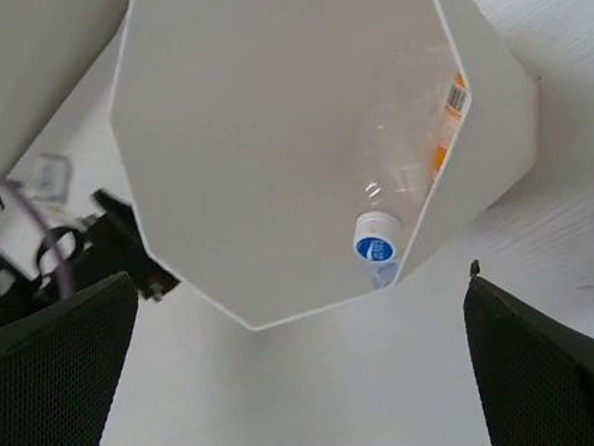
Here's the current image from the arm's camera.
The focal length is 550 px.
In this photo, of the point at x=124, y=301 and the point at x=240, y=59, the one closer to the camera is the point at x=124, y=301.
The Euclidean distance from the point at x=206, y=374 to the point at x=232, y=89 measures 46.4 cm.
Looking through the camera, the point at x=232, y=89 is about 37.5 cm away.
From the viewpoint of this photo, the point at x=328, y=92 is 45.6 cm away.
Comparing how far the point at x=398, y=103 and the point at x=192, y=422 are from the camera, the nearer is the point at x=398, y=103.
